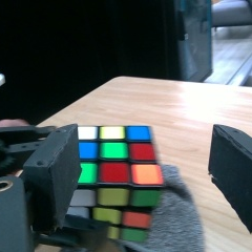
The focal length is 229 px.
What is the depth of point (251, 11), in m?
2.573
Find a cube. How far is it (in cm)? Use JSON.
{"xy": [117, 157], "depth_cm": 13.9}
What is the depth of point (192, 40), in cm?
169.9
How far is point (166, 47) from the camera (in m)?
1.444
